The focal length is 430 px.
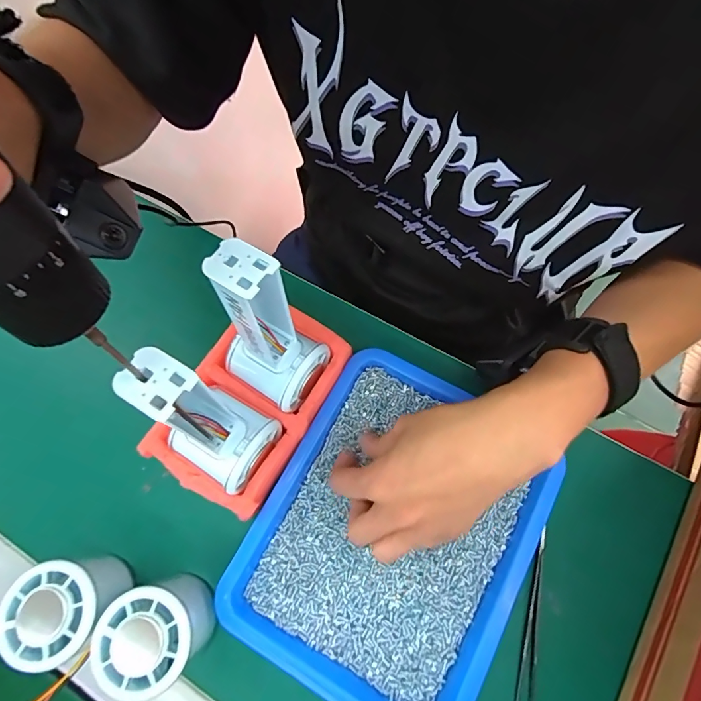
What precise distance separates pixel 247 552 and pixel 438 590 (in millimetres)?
133

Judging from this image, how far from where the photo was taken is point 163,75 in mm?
253

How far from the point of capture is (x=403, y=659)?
284 millimetres

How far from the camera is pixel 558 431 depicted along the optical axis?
238 millimetres

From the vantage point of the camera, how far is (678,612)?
26.8 centimetres

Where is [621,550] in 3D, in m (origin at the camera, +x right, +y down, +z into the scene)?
(0.212, 0.157, 0.334)

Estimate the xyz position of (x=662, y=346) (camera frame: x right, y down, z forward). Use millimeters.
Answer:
(206, -3, 280)

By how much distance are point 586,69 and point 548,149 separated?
54mm

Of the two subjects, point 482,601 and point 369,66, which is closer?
point 369,66

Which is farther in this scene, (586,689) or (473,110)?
(586,689)

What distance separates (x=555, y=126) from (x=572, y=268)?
0.369 feet

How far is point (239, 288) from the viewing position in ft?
0.661

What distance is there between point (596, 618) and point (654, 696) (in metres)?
0.073

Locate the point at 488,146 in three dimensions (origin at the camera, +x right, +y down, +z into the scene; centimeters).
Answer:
(8.7, -12.8, 26.8)

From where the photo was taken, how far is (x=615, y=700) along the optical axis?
0.915ft

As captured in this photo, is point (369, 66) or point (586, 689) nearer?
point (369, 66)

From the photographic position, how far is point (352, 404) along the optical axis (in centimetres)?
33.0

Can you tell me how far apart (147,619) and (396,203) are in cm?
33.4

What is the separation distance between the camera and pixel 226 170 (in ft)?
2.299

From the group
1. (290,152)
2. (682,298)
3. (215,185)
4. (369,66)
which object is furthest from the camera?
(290,152)

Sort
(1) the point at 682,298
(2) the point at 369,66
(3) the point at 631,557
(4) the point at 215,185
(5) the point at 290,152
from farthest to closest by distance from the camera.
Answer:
(5) the point at 290,152
(4) the point at 215,185
(3) the point at 631,557
(1) the point at 682,298
(2) the point at 369,66

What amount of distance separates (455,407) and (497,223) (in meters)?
0.150

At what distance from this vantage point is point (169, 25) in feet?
0.769
